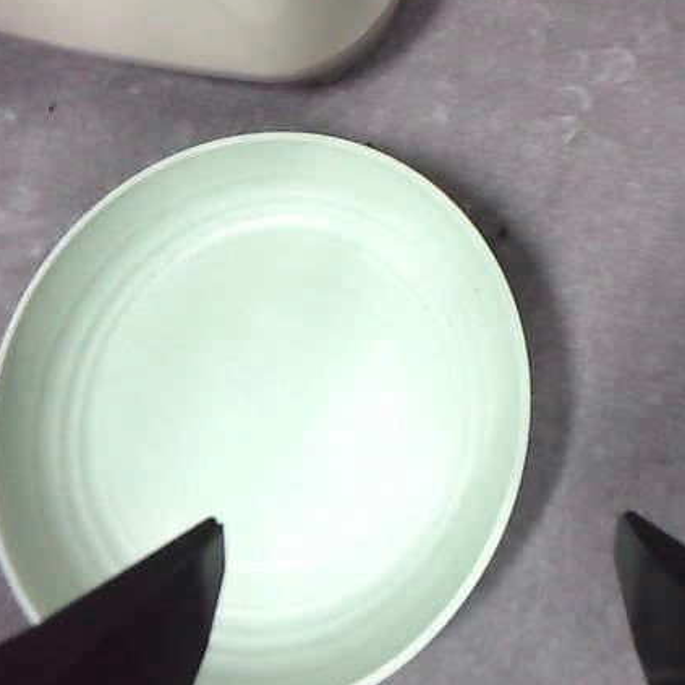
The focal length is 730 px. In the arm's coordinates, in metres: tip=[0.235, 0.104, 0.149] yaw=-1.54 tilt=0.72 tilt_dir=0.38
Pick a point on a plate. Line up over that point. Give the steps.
Plate: pixel (263, 416)
Where the gripper would land: (531, 564)
Offset right in the picture ≈ -0.095 m
Offset up in the picture ≈ 0.052 m
Picture right, in the arm's axes = (cos(yaw), sin(yaw)) = (cos(-1.54), sin(-1.54)) = (0.031, -1.000)
Picture up, in the arm's axes = (-sin(yaw), cos(yaw)) = (1.000, 0.031)
Move = offset right · picture right + offset up · picture up = -0.095 · (0.031, -1.000) + 0.052 · (1.000, 0.031) = (0.049, 0.097) m
New position = tip + move = (0.235, 0.104) + (0.049, 0.097) = (0.284, 0.201) m
Length of the move = √(0.049² + 0.097²) = 0.109 m
Lined up before moving (within 0.02 m)? 0.109 ≥ 0.02, so no
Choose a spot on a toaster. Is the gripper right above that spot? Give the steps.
Toaster: pixel (198, 17)
Where the gripper would land: (531, 564)
Offset right in the picture ≈ -0.097 m
Offset up in the picture ≈ 0.177 m
Picture right, in the arm's axes = (cos(yaw), sin(yaw)) = (cos(-1.54), sin(-1.54)) = (0.031, -1.000)
Picture up, in the arm's axes = (-sin(yaw), cos(yaw)) = (1.000, 0.031)
Move = offset right · picture right + offset up · picture up = -0.097 · (0.031, -1.000) + 0.177 · (1.000, 0.031) = (0.174, 0.102) m
New position = tip + move = (0.235, 0.104) + (0.174, 0.102) = (0.409, 0.206) m
Length of the move = √(0.174² + 0.102²) = 0.202 m
Lined up (within 0.02 m)? 0.202 ≥ 0.02, so no
